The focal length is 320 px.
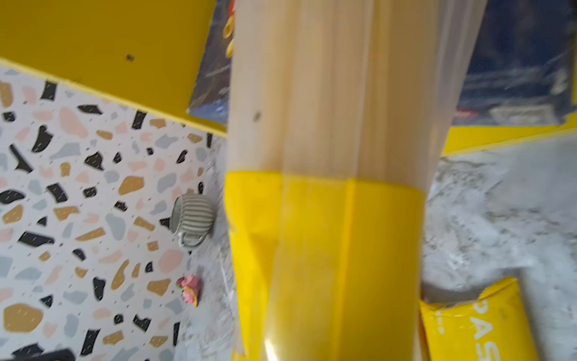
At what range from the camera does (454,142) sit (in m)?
0.30

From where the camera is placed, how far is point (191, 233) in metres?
0.74

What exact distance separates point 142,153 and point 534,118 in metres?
0.90

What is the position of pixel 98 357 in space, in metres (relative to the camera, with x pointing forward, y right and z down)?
(0.800, -0.424, 0.375)

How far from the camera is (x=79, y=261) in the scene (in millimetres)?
798

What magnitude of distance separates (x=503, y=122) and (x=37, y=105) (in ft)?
3.05

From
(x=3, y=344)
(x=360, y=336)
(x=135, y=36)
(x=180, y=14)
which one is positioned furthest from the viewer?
(x=3, y=344)

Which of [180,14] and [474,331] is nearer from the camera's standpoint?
[474,331]

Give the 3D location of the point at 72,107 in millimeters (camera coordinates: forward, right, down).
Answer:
(816, -499, -161)

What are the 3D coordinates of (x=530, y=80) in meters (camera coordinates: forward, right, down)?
(0.104, 0.085, -0.033)

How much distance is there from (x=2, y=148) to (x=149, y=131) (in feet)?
0.93

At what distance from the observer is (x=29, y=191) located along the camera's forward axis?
0.76m

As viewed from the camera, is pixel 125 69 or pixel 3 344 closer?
pixel 125 69

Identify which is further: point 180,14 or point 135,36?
point 180,14

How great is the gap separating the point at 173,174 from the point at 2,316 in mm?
426

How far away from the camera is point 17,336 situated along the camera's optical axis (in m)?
0.73

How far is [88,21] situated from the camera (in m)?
0.28

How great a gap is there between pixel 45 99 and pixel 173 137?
27.7 cm

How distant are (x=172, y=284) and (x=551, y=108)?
0.92 m

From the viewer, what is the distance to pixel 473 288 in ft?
0.88

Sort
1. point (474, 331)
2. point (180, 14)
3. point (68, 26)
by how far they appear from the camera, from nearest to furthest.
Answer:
1. point (474, 331)
2. point (68, 26)
3. point (180, 14)

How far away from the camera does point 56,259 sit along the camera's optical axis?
30.60 inches

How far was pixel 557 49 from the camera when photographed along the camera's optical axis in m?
0.10
